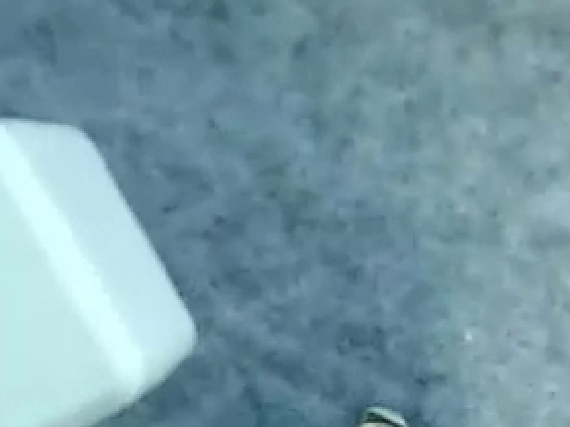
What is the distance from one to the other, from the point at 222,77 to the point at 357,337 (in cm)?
3.6

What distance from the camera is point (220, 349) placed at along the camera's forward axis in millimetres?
112

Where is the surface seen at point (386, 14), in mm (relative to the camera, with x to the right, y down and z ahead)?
(12, -23, 106)

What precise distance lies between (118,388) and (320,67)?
1.76 inches

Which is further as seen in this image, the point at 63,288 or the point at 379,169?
the point at 379,169

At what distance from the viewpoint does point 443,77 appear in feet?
0.35

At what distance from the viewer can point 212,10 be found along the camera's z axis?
10.6cm

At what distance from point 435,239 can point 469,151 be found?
1.2 centimetres

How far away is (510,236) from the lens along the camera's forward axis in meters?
0.11

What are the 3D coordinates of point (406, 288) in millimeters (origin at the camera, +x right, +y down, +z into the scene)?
(15, 10, 112)

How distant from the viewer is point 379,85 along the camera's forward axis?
0.11 meters

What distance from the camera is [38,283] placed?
0.09m

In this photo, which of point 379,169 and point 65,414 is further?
point 379,169

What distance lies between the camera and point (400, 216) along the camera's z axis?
0.11m

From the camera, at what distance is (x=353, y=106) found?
0.11 meters

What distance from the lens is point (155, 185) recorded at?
0.11 meters

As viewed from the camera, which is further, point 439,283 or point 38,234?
point 439,283

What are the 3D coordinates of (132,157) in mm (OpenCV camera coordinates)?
(-18, -6, 108)

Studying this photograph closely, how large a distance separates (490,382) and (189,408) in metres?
0.04
